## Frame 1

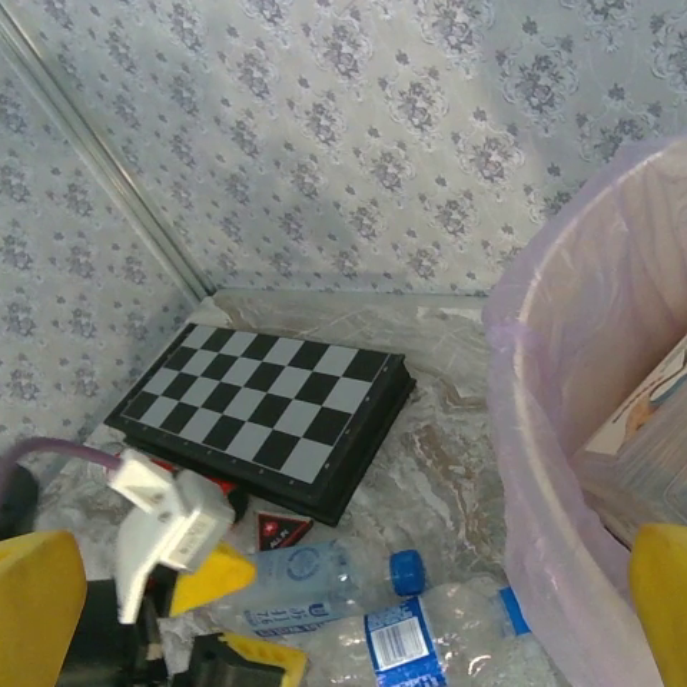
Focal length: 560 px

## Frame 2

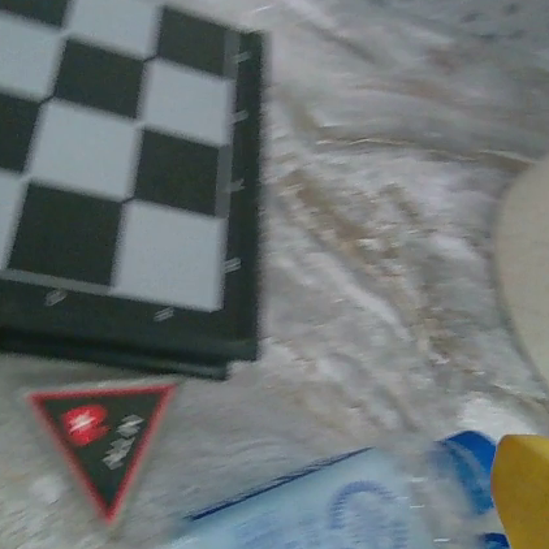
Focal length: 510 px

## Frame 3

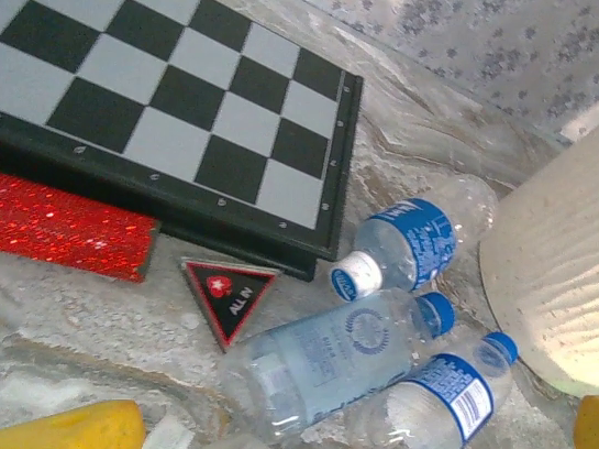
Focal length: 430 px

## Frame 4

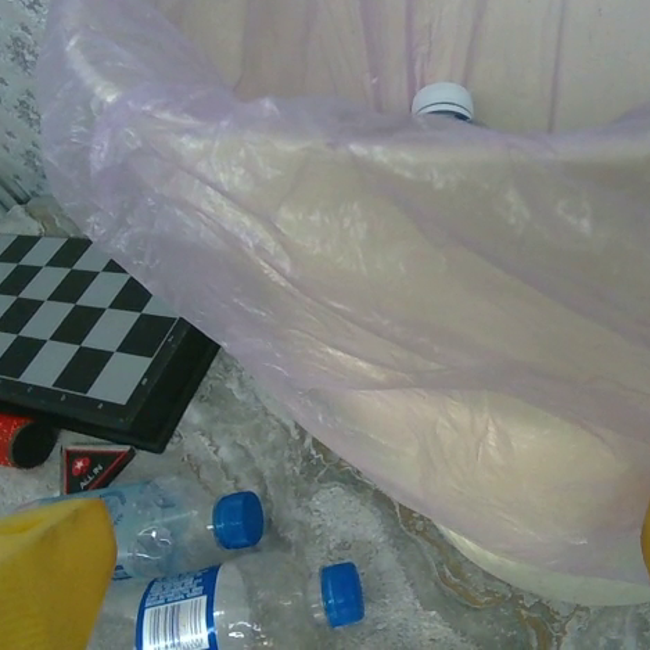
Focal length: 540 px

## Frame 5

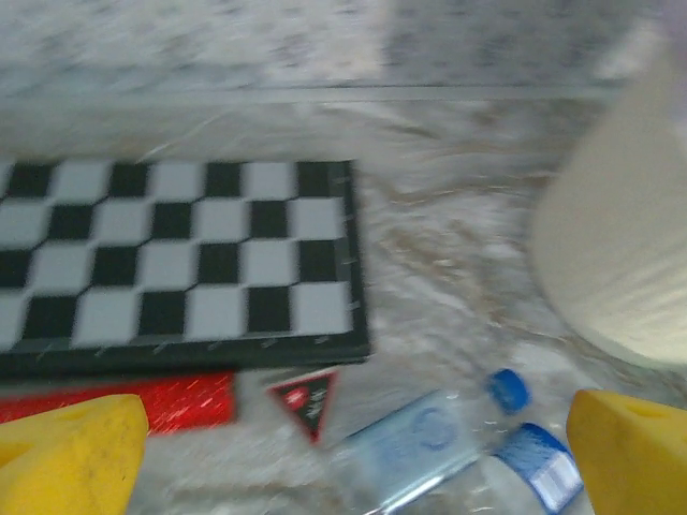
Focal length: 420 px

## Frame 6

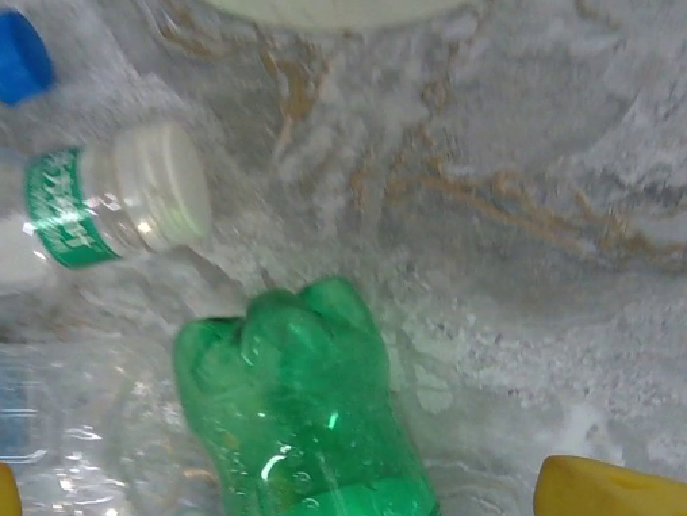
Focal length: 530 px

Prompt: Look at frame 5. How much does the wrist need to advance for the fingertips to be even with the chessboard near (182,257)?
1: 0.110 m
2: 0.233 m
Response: 2

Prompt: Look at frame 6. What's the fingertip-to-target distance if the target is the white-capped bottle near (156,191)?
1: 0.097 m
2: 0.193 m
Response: 1

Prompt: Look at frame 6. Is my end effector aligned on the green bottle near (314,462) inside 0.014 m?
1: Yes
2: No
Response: 2

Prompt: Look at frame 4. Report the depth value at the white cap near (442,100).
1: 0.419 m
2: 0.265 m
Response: 2

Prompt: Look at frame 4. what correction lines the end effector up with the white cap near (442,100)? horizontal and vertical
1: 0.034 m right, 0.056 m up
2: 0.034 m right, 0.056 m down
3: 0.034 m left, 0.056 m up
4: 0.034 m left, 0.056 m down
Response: 1

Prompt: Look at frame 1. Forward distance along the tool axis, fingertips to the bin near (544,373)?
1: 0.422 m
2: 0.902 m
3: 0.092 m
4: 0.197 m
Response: 3

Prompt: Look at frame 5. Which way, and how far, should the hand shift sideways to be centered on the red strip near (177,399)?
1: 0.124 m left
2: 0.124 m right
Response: 1

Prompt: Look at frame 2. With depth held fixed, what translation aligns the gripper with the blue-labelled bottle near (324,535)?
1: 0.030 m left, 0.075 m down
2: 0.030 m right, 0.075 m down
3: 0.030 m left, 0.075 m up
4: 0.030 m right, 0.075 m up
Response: 2

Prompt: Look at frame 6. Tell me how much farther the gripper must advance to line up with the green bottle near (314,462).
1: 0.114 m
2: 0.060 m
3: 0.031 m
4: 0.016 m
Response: 3

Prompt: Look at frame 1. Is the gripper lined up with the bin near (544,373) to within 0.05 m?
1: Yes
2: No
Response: 2

